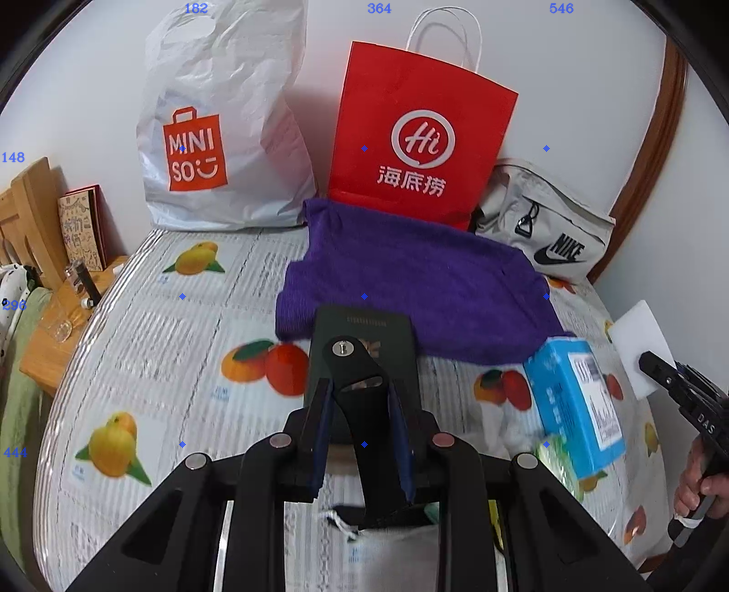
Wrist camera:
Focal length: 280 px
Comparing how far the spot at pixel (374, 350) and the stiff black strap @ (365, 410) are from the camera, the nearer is the stiff black strap @ (365, 410).
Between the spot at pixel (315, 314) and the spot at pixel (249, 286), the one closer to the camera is the spot at pixel (315, 314).
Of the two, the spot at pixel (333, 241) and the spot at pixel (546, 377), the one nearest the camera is the spot at pixel (546, 377).
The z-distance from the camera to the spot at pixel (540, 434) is 239 millimeters.
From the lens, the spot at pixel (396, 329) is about 213 millimeters away.
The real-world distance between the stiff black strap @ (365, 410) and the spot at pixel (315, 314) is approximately 127 millimeters.
